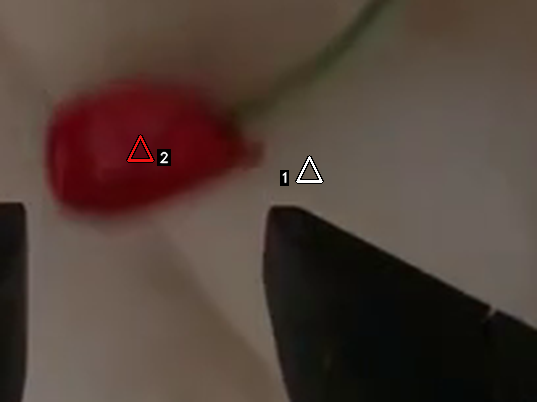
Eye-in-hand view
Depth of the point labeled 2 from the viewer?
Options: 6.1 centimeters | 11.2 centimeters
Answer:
11.2 centimeters
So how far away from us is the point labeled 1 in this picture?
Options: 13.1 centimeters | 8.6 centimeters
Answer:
13.1 centimeters
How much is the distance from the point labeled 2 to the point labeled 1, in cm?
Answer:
2.9 centimeters
